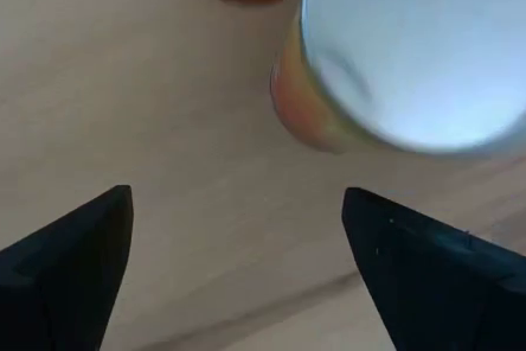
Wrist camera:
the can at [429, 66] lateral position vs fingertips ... 4 centimeters to the right
